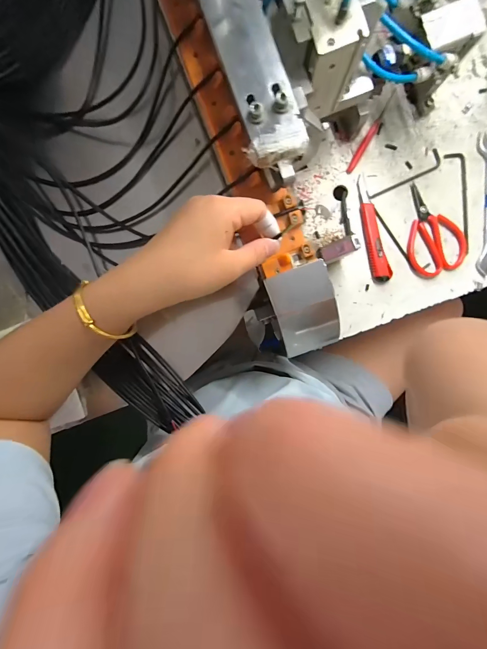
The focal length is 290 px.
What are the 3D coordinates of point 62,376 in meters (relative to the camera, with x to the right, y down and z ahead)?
(-0.160, 0.046, 0.258)

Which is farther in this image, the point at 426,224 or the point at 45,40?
the point at 426,224

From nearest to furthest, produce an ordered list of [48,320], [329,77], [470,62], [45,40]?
1. [48,320]
2. [329,77]
3. [45,40]
4. [470,62]

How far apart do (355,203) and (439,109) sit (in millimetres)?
170

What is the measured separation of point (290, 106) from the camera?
214 millimetres

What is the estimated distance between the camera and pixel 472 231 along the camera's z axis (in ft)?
1.360

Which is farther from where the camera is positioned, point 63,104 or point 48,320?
point 63,104

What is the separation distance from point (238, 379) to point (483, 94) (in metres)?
0.520

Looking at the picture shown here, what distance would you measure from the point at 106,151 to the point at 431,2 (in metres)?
0.391

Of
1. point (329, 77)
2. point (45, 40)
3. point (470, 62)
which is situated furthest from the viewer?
point (470, 62)

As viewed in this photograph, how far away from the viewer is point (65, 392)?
0.268m

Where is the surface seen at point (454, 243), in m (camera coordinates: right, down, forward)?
(0.300, -0.115, 0.415)

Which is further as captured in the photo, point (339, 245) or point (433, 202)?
point (433, 202)

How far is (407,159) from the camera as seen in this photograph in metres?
0.413

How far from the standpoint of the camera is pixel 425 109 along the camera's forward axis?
400 millimetres

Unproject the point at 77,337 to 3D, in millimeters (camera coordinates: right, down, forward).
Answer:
(-143, 11, 252)

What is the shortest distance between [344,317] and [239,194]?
237 mm

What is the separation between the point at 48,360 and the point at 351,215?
0.408 meters

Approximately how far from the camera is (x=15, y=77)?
0.956 feet

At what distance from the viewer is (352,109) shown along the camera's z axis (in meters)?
0.366

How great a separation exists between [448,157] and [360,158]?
0.407 feet

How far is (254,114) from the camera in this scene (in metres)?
0.212

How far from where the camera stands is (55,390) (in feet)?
0.850
